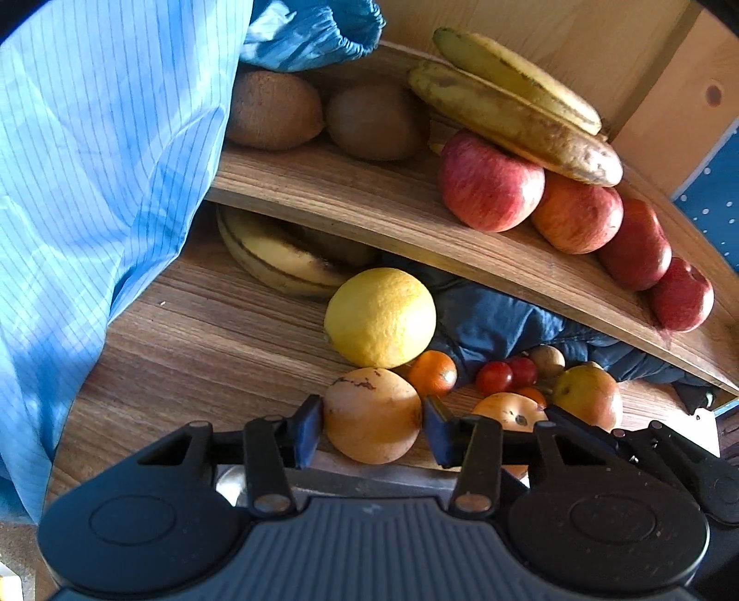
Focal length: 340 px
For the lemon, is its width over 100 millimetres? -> no
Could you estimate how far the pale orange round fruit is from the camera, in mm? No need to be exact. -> 130
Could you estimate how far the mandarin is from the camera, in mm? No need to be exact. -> 189
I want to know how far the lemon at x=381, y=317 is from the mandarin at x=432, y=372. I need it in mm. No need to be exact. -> 45
